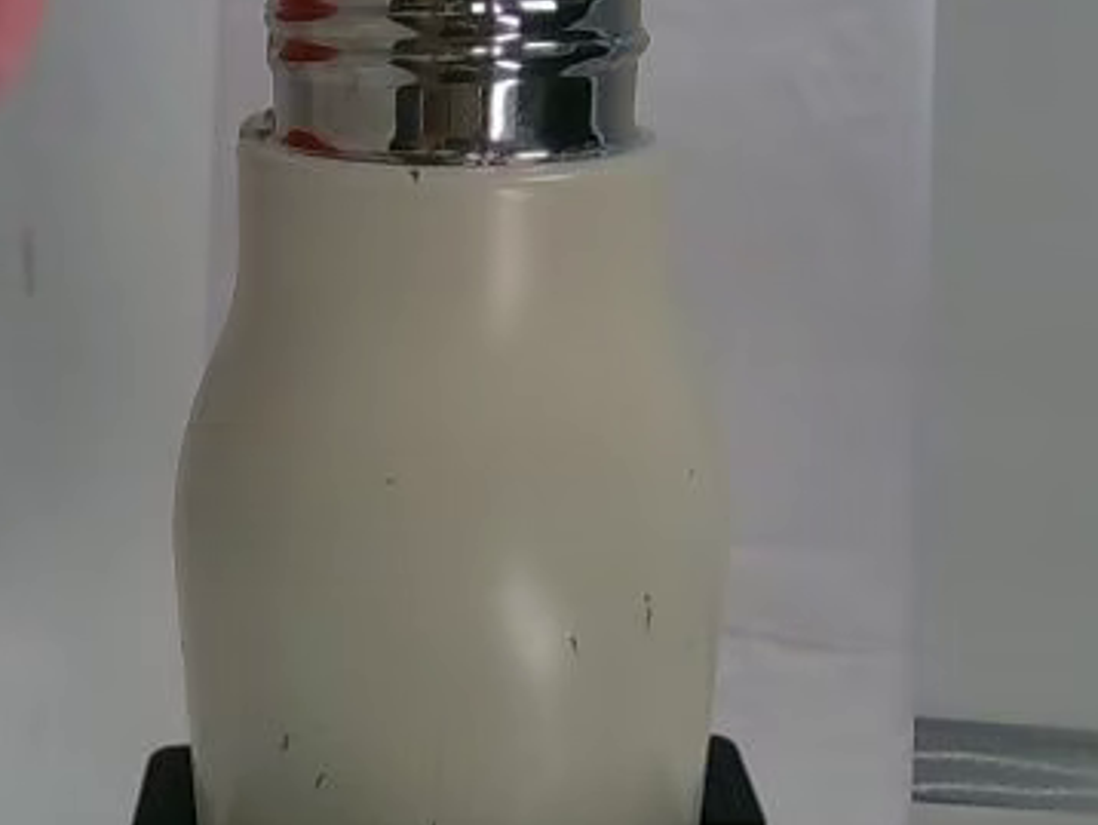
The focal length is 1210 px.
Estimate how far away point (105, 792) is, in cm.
40.0
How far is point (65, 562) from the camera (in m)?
0.368
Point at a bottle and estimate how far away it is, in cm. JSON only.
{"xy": [452, 541], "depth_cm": 12.6}
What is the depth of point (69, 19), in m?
0.363
